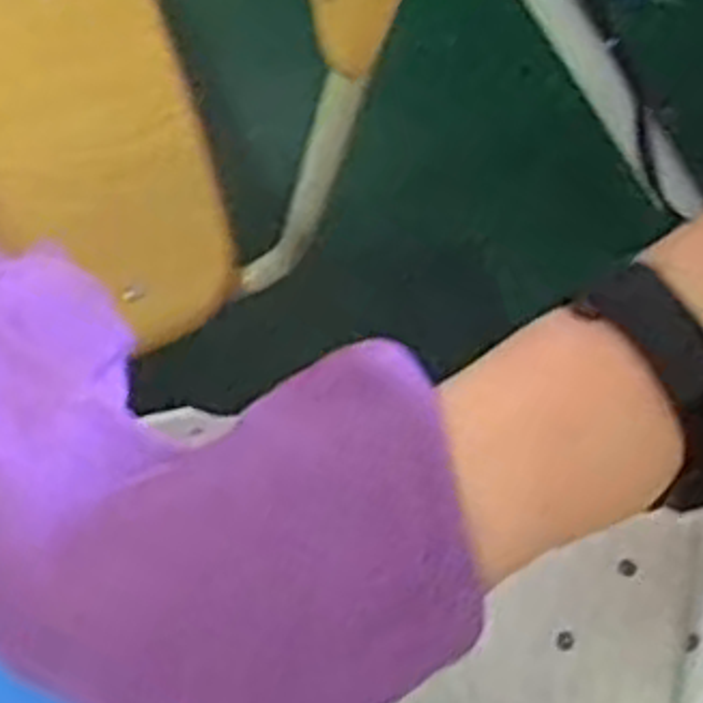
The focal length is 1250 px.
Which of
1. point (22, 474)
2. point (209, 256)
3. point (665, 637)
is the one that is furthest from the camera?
point (209, 256)

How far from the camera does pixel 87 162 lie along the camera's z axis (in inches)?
31.08

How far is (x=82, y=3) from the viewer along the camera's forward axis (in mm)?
830

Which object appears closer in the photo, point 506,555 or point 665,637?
point 506,555

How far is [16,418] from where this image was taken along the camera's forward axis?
440 millimetres

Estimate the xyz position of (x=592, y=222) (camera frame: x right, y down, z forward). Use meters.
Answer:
(0.234, -0.126, 1.251)

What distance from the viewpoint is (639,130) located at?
1.311 metres

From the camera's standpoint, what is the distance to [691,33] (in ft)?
4.223

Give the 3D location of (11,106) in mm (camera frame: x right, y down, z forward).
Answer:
(-220, -159, 803)

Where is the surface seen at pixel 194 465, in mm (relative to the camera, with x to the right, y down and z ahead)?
(-50, 36, 392)

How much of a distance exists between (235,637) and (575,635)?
169 mm

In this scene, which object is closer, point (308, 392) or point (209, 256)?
point (308, 392)

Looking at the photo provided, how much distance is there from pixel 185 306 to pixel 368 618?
0.382 meters

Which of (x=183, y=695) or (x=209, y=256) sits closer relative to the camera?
(x=183, y=695)

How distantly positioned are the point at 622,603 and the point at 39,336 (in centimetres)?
25.2

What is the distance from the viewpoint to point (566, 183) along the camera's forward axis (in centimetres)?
126.5

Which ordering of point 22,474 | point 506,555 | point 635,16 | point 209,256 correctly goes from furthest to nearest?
point 635,16 > point 209,256 > point 22,474 > point 506,555

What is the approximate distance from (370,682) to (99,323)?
0.191 m

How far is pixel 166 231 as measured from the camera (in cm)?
76.3

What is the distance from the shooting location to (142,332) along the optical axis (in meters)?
0.727

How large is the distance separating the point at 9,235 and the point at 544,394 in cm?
48.5

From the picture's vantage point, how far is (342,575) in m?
0.377

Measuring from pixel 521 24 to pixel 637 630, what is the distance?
976mm
